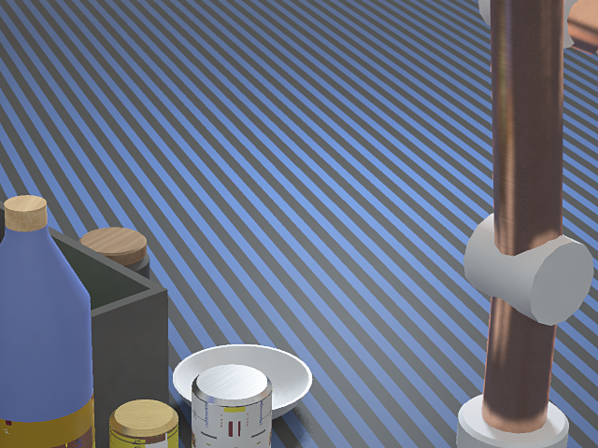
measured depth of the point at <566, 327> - 1.61 m
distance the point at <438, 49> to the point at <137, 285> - 1.35 m
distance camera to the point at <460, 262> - 1.75 m
